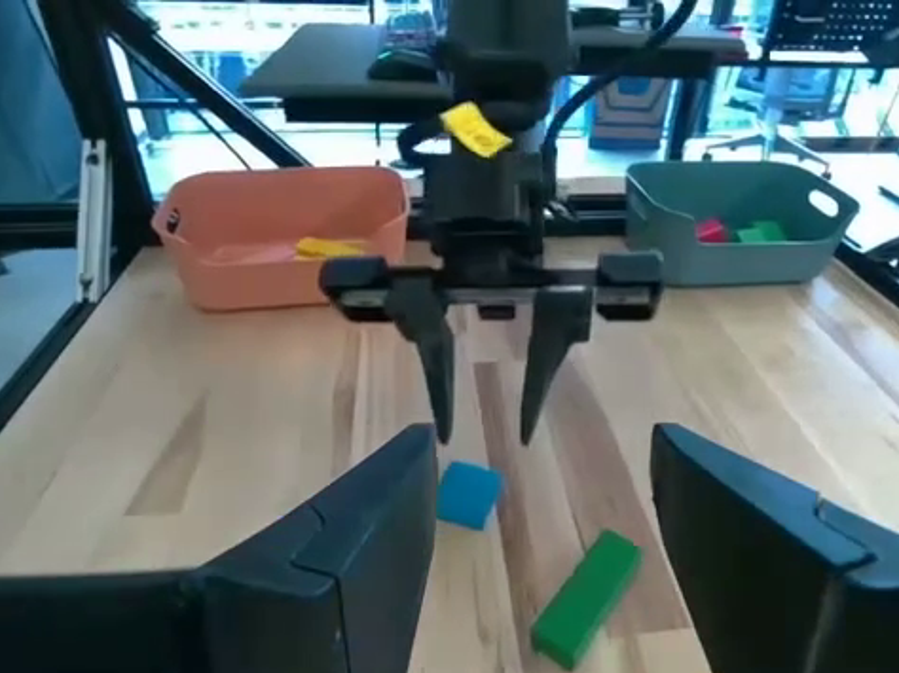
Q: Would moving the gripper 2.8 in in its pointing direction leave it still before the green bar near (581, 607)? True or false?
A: true
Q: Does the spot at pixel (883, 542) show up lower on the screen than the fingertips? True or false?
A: True.
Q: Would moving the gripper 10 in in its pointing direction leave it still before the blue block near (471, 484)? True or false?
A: false
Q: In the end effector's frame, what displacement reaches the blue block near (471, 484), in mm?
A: Move the gripper 24 mm left, 146 mm down and 209 mm forward.
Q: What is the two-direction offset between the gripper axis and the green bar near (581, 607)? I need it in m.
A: The in-plane displacement from the gripper axis to the green bar near (581, 607) amounts to 0.032 m right and 0.170 m down.
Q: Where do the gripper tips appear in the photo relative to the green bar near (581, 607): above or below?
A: The gripper tips appear above the green bar near (581, 607) in the photo.
